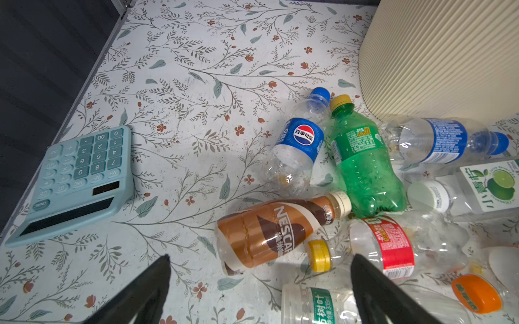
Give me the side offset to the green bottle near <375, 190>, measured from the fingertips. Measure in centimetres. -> 13.3 centimetres to the right
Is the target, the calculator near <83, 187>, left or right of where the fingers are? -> left
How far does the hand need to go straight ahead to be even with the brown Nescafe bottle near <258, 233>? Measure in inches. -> ~2.8 inches
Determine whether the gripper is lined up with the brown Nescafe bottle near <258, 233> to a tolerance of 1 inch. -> no
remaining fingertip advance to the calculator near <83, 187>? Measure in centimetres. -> ~14.0 centimetres
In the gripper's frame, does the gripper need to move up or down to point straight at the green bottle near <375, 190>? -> down
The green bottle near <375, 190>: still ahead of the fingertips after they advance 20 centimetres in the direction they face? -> no
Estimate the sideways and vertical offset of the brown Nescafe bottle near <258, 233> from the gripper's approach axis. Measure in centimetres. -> 0.1 centimetres to the right, 5.4 centimetres down
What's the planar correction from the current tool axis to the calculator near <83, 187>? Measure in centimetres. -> 22.7 centimetres to the left, 4.6 centimetres down
